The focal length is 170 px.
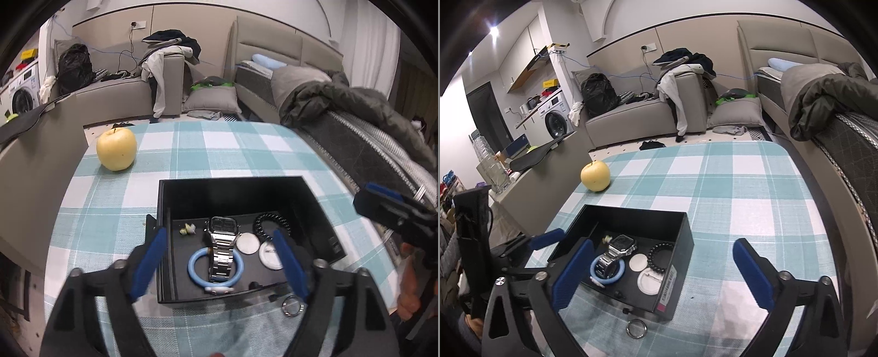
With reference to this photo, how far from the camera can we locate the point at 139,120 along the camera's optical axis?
1150mm

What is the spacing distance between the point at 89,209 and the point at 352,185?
799 millimetres

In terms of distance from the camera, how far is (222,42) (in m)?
1.325

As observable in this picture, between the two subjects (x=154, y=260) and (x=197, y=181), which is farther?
(x=197, y=181)

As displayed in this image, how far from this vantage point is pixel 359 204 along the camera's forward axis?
84 mm

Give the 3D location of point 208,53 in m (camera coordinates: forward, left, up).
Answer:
(1.396, 0.105, 1.434)

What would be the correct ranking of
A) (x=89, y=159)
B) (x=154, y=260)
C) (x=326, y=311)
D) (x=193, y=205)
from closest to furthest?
(x=326, y=311) < (x=154, y=260) < (x=193, y=205) < (x=89, y=159)

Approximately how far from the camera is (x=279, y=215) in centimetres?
23.8

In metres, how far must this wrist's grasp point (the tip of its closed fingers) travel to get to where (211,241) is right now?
0.054

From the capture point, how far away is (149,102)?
1056mm

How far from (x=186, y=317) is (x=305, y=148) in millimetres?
464

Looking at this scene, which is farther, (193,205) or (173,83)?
(173,83)

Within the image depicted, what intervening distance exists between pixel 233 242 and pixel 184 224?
2.73 inches

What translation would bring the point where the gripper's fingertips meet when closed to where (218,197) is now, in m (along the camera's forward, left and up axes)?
(0.065, 0.001, 0.023)

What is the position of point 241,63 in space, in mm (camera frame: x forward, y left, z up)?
(1337, -230, 1238)

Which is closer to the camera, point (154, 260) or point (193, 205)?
point (154, 260)

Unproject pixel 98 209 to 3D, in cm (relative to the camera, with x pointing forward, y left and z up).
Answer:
(20.4, 18.0, -3.4)

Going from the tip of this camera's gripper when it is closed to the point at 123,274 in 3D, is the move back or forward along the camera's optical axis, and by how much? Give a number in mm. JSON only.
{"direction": "back", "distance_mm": 66}

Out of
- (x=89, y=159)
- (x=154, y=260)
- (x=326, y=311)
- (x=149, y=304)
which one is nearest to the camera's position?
(x=326, y=311)

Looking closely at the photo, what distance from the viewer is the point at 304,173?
0.334m

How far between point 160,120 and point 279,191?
48.27 inches

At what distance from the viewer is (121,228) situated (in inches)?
7.61

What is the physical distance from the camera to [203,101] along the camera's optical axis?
1.259 meters

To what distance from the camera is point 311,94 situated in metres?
0.594

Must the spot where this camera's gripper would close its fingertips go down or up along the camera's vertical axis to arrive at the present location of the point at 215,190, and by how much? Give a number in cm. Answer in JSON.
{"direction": "up", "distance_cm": 3.1}

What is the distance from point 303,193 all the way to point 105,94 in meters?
1.357

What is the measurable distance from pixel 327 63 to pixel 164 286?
2737mm
